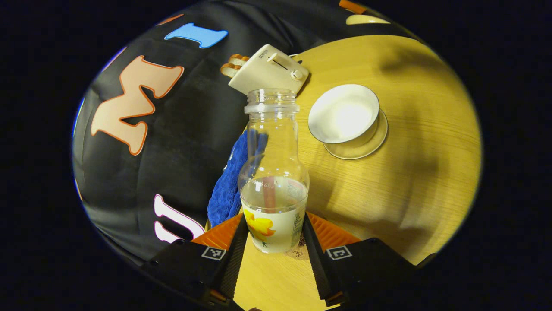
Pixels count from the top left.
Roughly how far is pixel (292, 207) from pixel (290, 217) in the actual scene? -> roughly 11 mm
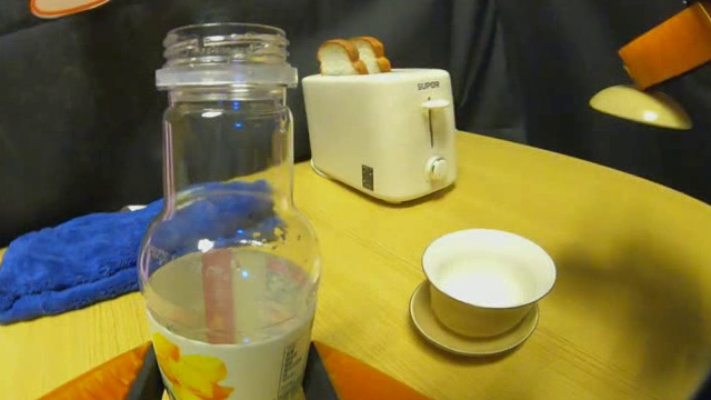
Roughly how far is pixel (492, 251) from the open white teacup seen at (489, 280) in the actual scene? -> roughly 23 mm
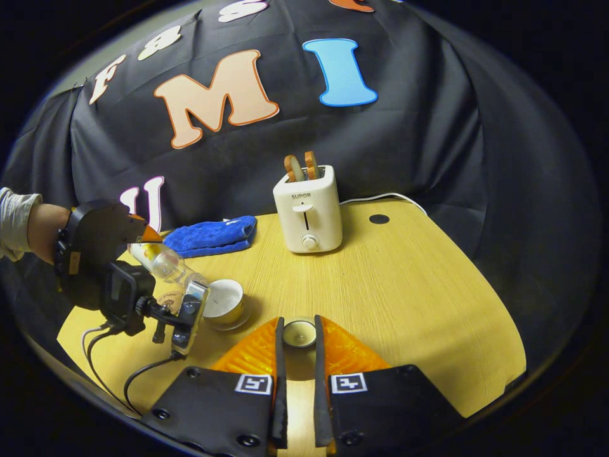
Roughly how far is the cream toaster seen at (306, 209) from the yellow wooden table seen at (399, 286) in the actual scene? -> roughly 224 mm
